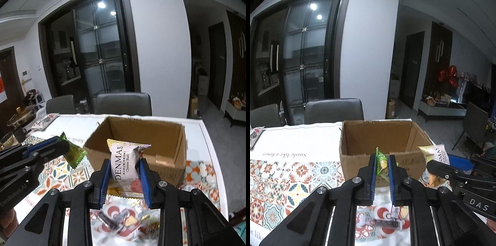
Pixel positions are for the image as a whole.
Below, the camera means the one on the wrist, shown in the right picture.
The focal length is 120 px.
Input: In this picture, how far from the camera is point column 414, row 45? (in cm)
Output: Depth: 241.7 cm.
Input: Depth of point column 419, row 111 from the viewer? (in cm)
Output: I'd estimate 253.0 cm.
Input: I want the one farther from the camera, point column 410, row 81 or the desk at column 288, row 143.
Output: It's point column 410, row 81.
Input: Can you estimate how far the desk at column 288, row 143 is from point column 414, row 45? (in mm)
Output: It's about 3257 mm.
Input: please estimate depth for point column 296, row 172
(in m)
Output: It's about 0.324 m away.
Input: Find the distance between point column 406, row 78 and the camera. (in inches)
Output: That's 120.7 in.
